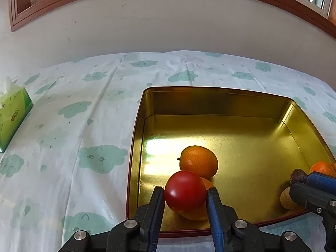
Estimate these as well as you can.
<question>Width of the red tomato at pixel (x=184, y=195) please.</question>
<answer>29mm wide.</answer>
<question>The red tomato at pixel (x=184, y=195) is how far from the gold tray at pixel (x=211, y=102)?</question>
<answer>Close to 165mm.</answer>
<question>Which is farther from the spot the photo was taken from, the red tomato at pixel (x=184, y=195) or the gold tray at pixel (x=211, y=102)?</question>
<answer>The more distant is the gold tray.</answer>
